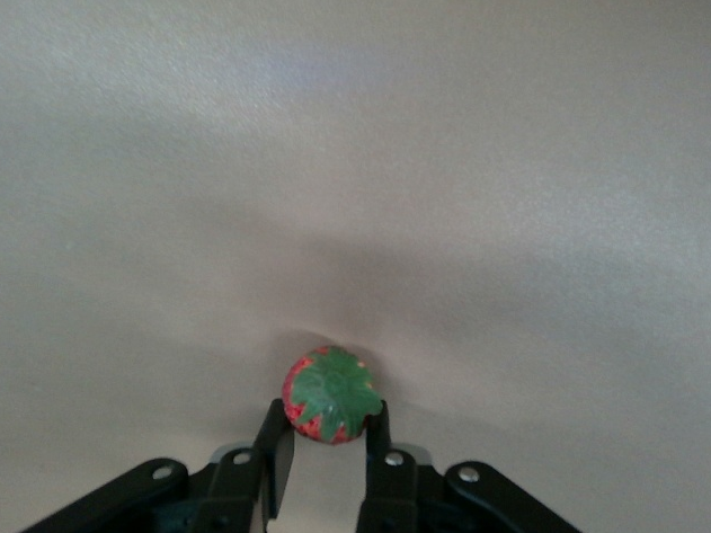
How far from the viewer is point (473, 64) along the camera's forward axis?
14.2 centimetres

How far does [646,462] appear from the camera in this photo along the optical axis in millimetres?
170

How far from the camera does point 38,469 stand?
169 millimetres

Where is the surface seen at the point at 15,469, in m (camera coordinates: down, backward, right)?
(0.079, -0.169, -0.132)

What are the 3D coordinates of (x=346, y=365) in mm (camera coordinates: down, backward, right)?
(33, -147, -3)

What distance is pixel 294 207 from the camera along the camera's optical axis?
0.494ft

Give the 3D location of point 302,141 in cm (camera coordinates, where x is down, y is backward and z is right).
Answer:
(-4.2, -14.6, -1.8)

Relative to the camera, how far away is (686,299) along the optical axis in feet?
0.52

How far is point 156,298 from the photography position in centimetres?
15.6

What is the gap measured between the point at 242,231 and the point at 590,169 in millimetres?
122

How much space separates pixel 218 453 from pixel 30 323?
83mm

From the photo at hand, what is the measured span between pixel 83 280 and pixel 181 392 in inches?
2.11

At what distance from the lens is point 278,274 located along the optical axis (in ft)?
0.51

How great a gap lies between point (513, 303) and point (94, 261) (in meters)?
0.15

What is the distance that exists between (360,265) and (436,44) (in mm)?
77

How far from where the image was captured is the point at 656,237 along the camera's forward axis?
0.15 metres

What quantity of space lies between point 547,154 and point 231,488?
0.14 meters

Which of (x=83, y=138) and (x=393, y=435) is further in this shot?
(x=393, y=435)

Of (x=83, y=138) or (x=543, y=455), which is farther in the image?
(x=543, y=455)

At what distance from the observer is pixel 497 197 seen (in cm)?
15.0
